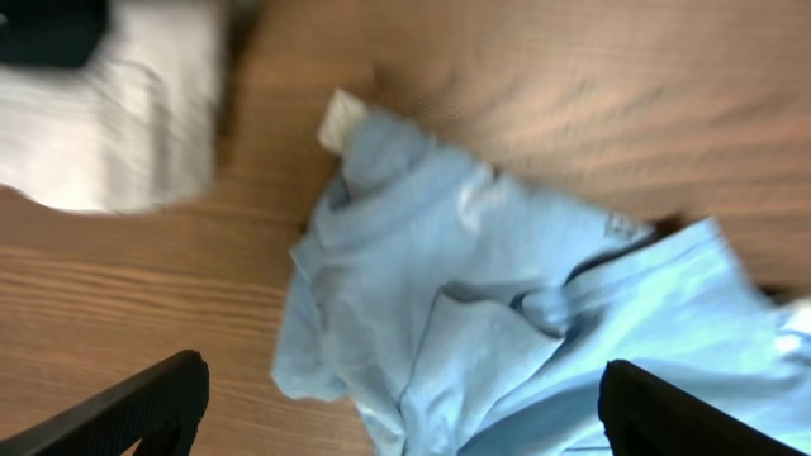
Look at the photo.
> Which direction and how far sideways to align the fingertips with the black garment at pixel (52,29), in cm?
left: 10.3 cm
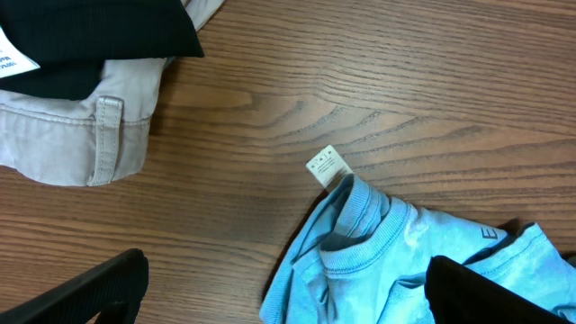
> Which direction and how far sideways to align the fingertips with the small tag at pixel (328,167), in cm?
right: 3.3 cm
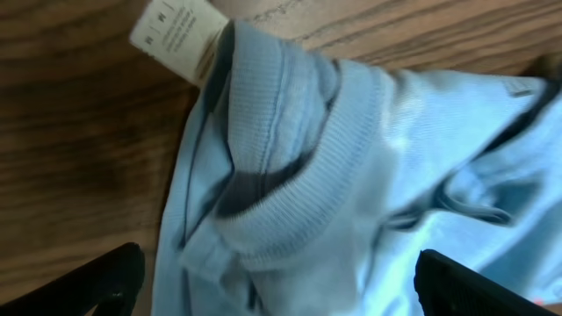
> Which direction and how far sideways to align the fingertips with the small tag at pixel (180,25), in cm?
left: 3.5 cm
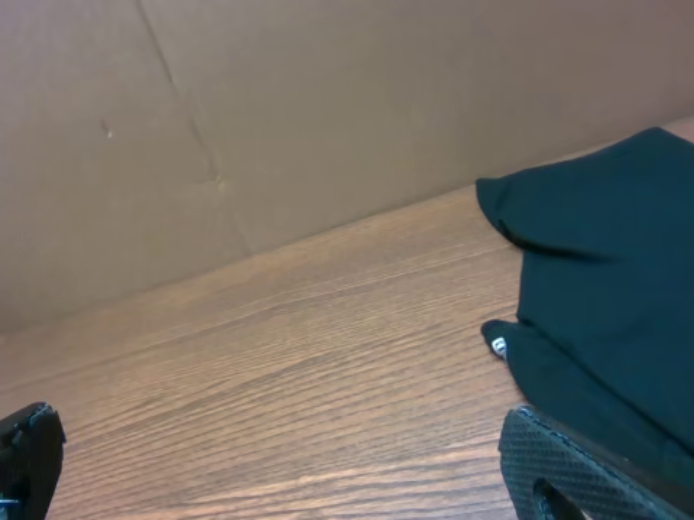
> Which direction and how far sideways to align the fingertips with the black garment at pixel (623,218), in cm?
right: 29.1 cm
